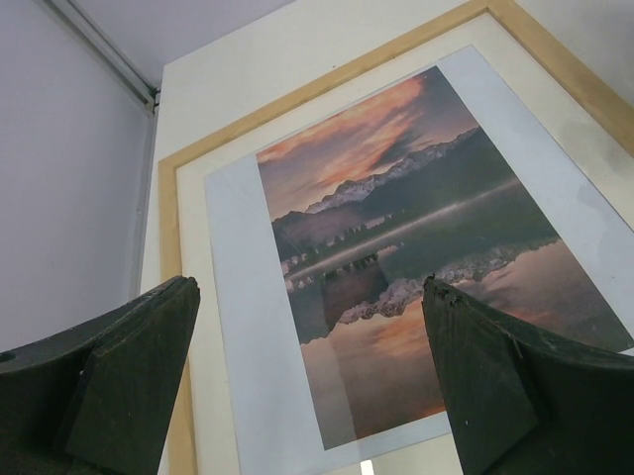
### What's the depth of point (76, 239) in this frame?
0.408 meters.

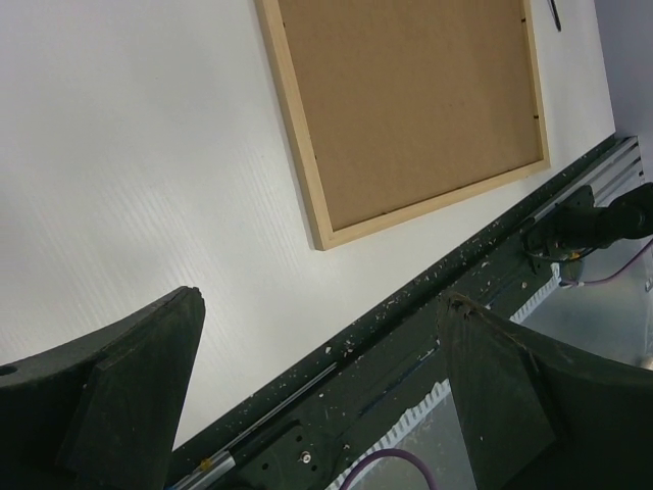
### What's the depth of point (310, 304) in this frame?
0.405 meters.

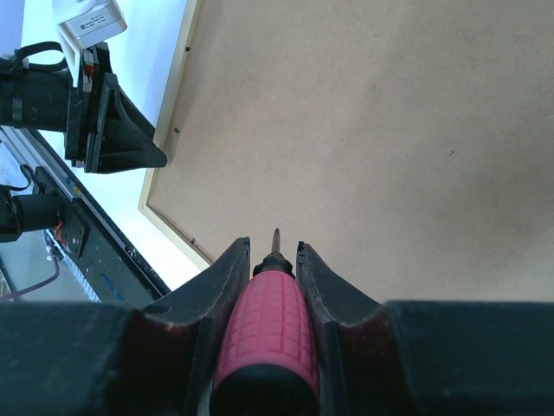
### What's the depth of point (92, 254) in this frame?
0.550 meters.

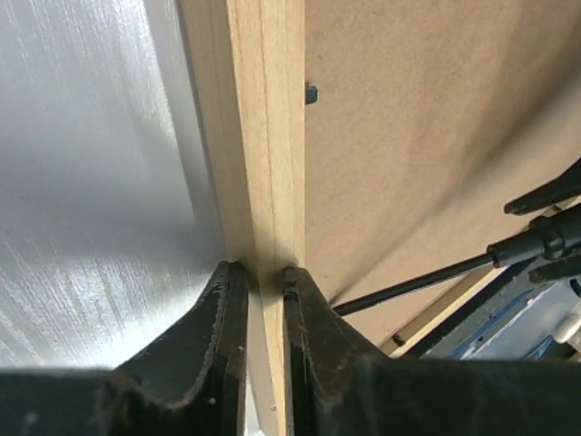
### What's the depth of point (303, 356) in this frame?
0.085 meters.

